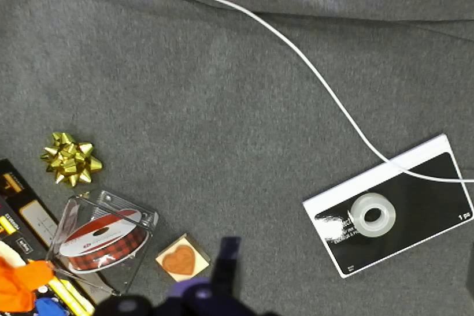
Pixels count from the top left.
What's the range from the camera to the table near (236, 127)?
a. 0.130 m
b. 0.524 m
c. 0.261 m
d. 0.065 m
b. 0.524 m
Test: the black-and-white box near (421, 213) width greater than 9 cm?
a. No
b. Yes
b. Yes
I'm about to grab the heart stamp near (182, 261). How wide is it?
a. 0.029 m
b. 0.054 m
b. 0.054 m
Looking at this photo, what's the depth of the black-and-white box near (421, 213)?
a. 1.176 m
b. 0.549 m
b. 0.549 m
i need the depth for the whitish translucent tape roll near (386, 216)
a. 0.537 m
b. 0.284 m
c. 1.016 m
a. 0.537 m
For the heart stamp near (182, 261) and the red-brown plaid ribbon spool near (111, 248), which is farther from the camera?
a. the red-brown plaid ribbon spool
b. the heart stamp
b. the heart stamp
